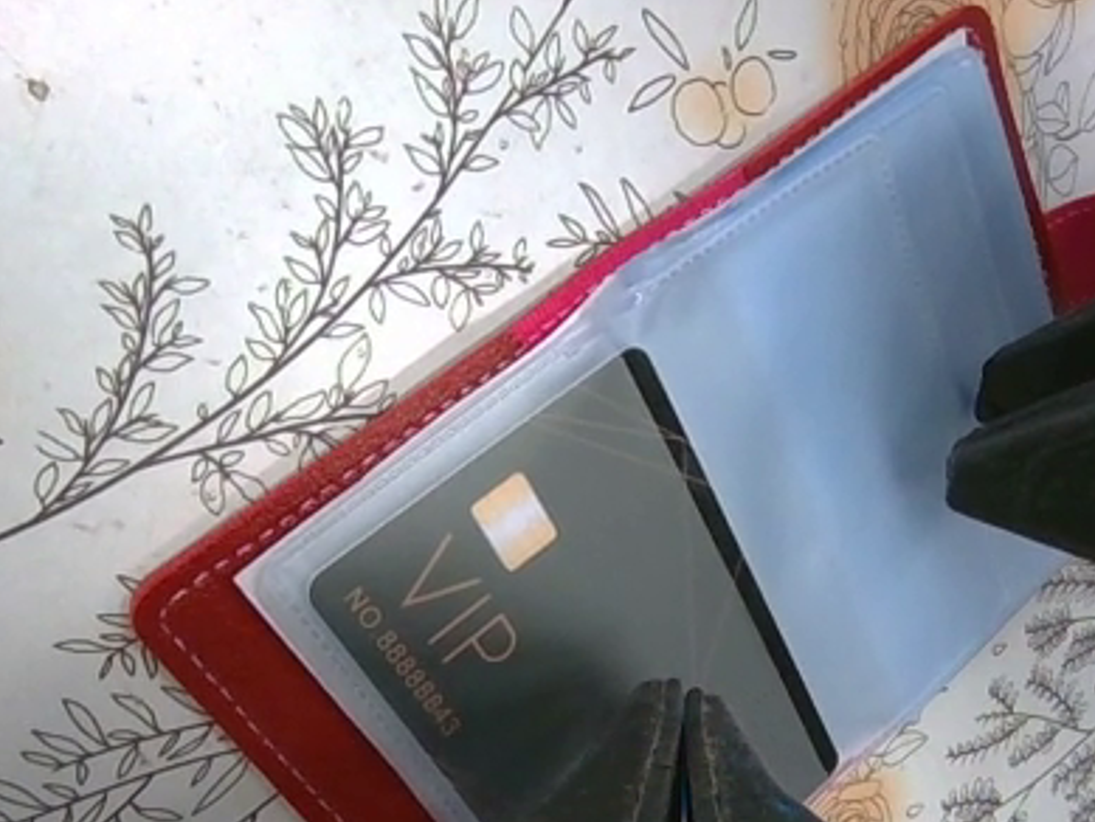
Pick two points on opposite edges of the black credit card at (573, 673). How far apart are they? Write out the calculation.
Real size ≈ 5.4 cm
Edge pixels: (439, 769), (739, 555)
Size in the image = √((739 - 439)² + (769 - 555)²) = 369 px
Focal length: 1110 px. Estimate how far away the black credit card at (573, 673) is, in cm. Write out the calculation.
Distance = focal length · real size / size in the image = 1110 · 5.4 / 369 = 16.2 cm
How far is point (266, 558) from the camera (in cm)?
12.9
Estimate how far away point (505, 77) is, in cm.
13.9
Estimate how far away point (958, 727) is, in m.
0.228
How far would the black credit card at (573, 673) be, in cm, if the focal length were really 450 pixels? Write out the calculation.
Distance = focal length · real size / size in the image = 450 · 5.4 / 369 = 6.6 cm
